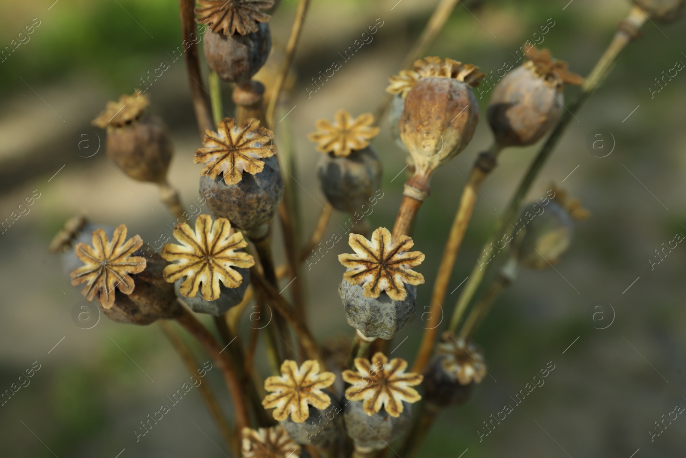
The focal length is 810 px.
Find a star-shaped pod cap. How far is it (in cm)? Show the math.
Location: (434, 71)
Opposite edges: (388, 80), (478, 68)
Span in pixels = sqrt((478 - 388)^2 + (80 - 68)^2) = 91 px
Real span: about 3.0 cm
Distance from the camera = focal length * real span / span in pixels = 810 * 3.0 / 91 = 26.7 cm
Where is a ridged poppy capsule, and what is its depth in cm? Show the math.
Location: (529, 99)
Opposite edges: (498, 145), (556, 59)
Span in pixels = sqrt((556 - 498)^2 + (145 - 59)^2) = 104 px
Real span: about 3.6 cm
Distance from the camera = focal length * real span / span in pixels = 810 * 3.6 / 104 = 28.0 cm
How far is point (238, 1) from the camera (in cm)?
25.8
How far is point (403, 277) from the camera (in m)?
0.238
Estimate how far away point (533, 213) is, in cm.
33.1
